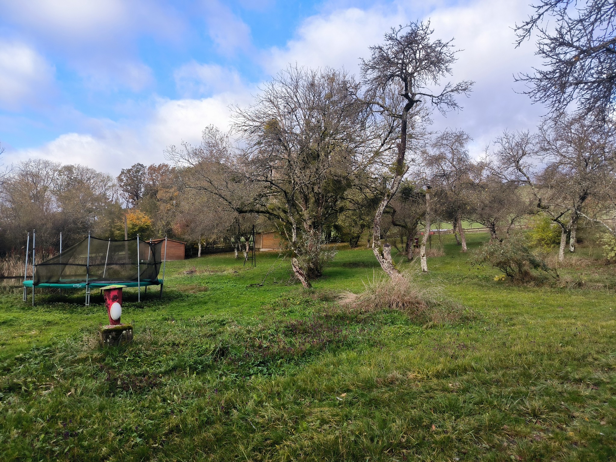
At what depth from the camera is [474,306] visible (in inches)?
327

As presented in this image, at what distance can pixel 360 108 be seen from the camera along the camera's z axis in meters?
12.3

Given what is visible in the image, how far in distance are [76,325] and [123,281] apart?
3.76 meters

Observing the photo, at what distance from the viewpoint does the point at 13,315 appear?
741 cm

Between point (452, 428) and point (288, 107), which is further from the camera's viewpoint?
point (288, 107)

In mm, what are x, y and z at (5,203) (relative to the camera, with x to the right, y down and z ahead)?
(-22596, -2077, 25859)

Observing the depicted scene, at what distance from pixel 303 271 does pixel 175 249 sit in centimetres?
2603

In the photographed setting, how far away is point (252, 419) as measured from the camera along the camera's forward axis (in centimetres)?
329

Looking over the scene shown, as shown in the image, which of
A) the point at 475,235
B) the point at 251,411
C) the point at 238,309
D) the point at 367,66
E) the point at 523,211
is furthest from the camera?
the point at 475,235

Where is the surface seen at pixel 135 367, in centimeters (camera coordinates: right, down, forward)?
(-223, 176, 449)

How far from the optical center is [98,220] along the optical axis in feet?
104

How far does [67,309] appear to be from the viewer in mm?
8539

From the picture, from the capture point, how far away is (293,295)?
10586 mm

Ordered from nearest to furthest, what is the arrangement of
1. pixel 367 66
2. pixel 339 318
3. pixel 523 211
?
pixel 339 318
pixel 367 66
pixel 523 211

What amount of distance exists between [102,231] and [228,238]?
1127cm

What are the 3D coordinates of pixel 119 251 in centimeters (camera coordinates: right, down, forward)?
(-573, 62, 1054)

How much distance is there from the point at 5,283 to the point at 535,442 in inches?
575

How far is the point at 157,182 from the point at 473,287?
157ft

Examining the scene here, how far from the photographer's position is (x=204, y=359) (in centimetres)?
482

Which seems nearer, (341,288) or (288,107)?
(341,288)

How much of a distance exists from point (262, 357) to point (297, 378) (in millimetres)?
934

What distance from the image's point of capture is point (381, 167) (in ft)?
55.3
